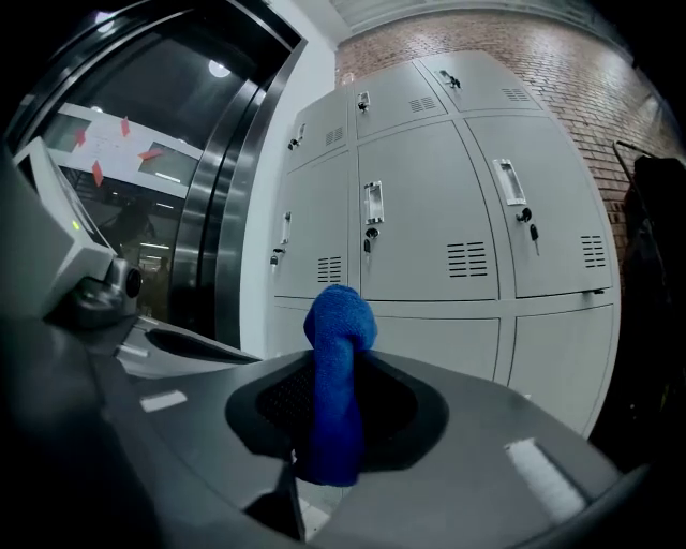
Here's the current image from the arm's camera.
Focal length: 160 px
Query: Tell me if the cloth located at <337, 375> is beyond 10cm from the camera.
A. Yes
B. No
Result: B.
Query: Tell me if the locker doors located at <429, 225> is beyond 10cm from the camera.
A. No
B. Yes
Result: B.
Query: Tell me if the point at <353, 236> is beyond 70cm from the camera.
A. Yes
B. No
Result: B.
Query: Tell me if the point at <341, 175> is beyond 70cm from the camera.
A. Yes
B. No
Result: B.
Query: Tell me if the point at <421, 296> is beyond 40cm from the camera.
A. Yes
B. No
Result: B.
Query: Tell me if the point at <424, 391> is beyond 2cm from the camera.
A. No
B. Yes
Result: B.
